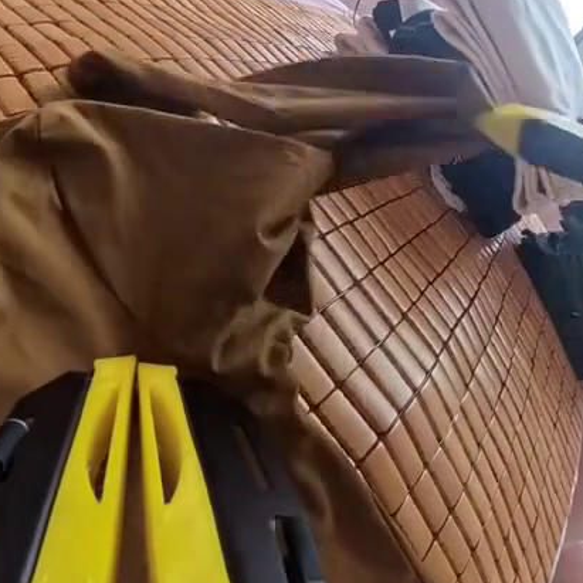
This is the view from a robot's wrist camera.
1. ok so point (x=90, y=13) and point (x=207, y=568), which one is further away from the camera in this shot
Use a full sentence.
Looking at point (x=90, y=13) and point (x=207, y=568), the one further back is point (x=90, y=13).
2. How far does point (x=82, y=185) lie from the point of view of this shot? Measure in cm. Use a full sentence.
The z-distance from the camera to point (x=82, y=185) is 18.6 centimeters.
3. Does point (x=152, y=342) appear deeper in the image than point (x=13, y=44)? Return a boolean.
False
